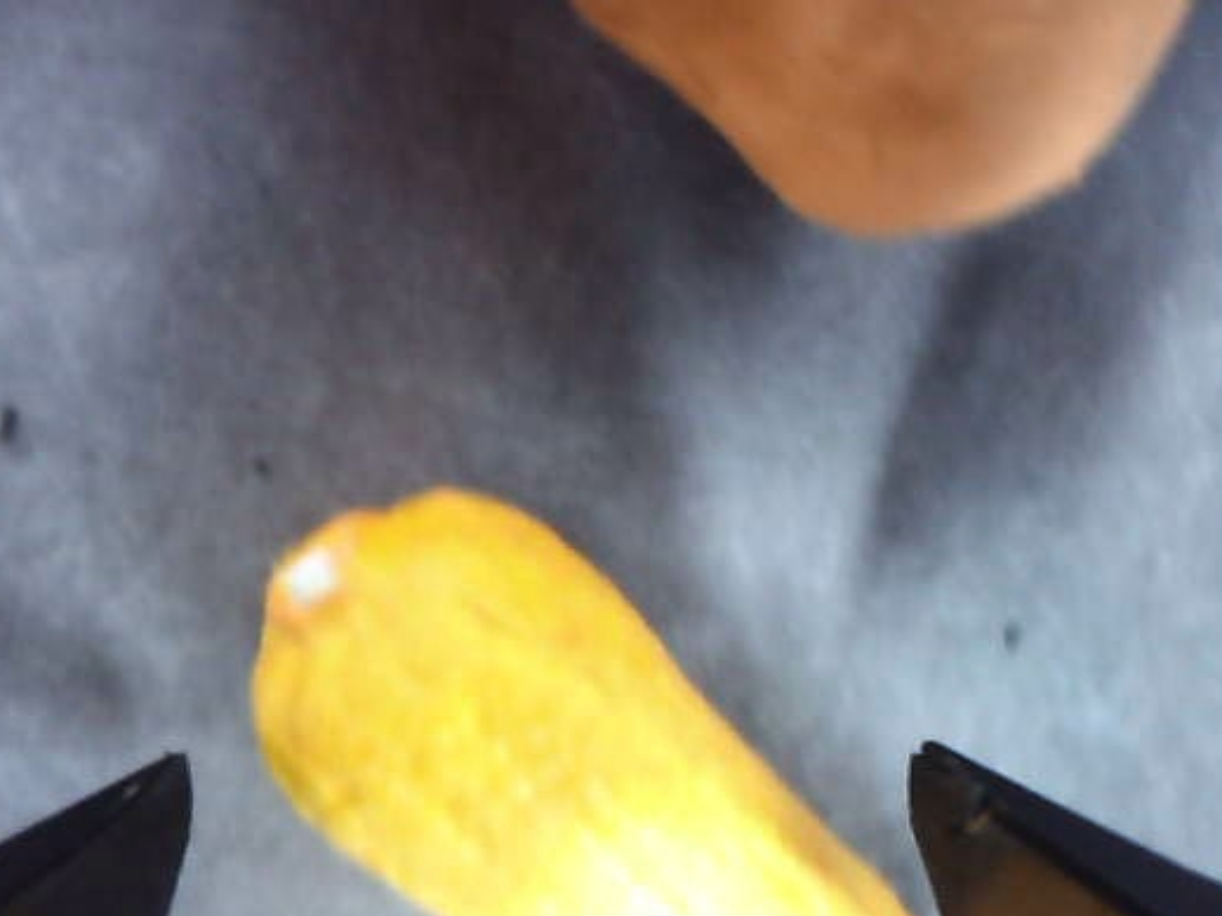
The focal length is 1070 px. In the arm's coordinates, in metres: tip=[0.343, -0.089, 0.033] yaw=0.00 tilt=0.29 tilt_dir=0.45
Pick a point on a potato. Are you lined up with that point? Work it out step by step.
Potato: at (891, 107)
Spot straight below the gripper: (554, 782)
Gap right in the picture ~ 0.024 m
Gap up in the picture ~ 0.074 m
Picture right, in the arm's axes = (cos(yaw), sin(yaw)) = (cos(0.00), sin(0.00)) = (1.000, 0.000)
Picture up, in the arm's axes = (-sin(yaw), cos(yaw)) = (0.000, 1.000)
Move = gap right * picture right + gap up * picture up = 0.024 * (1.000, 0.000) + 0.074 * (0.000, 1.000) = (0.024, 0.074) m
Goal = tip + move = (0.343, -0.089) + (0.024, 0.074) = (0.367, -0.015) m
Length of the move = sqrt(0.024**2 + 0.074**2) = 0.078 m
Lined up (within 0.02 m)? 0.078 >= 0.02, so no
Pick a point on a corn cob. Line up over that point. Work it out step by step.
Corn cob: at (585, 872)
Spot straight below the gripper: (554, 782)
Gap right in the picture ~ -0.002 m
Gap up in the picture ~ -0.003 m
Picture right, in the arm's axes = (cos(yaw), sin(yaw)) = (cos(0.00), sin(0.00)) = (1.000, 0.000)
Picture up, in the arm's axes = (-sin(yaw), cos(yaw)) = (0.000, 1.000)
Move = gap right * picture right + gap up * picture up = -0.002 * (1.000, 0.000) + (-0.003) * (0.000, 1.000) = (-0.002, -0.003) m
Goal = tip + move = (0.343, -0.089) + (-0.002, -0.003) = (0.341, -0.092) m
Length of the move = sqrt((-0.002)**2 + (-0.003)**2) = 0.004 m
Lined up to begin with (within 0.02 m)? 0.004 < 0.02, so yes
